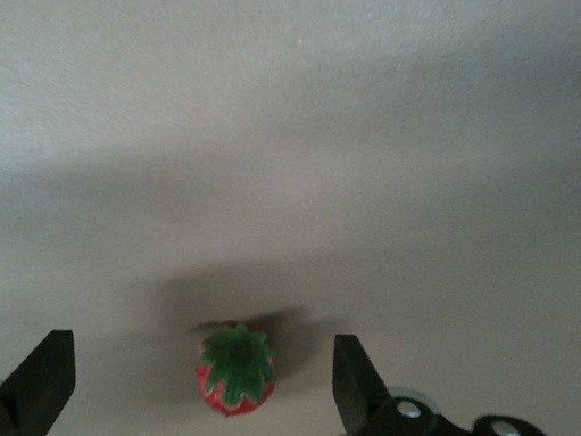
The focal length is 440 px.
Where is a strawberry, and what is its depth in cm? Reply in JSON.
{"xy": [234, 369], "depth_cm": 15.8}
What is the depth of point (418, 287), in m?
0.17
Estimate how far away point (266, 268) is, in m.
0.17
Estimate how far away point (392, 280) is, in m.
0.17
